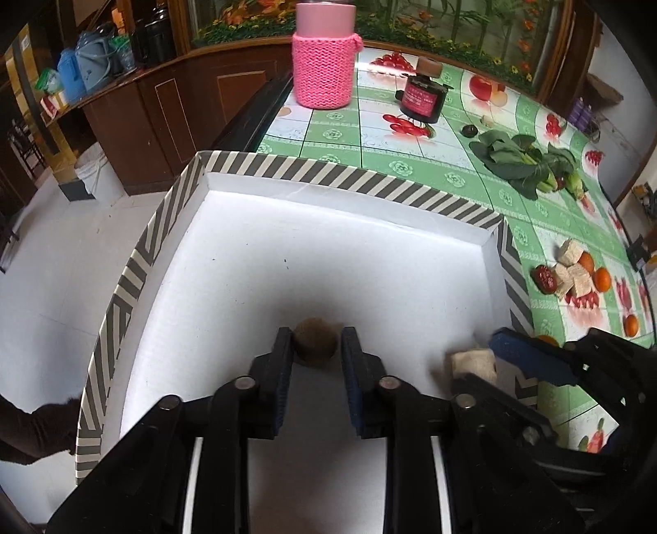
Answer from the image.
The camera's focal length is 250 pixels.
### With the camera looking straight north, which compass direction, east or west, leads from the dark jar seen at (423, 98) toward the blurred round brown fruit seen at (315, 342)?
West

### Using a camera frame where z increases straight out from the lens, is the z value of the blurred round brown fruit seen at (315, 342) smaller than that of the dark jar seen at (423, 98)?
Yes

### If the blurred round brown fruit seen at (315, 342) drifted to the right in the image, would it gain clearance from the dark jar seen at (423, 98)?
No

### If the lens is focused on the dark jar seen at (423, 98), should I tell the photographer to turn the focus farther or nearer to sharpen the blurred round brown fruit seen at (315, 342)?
Nearer

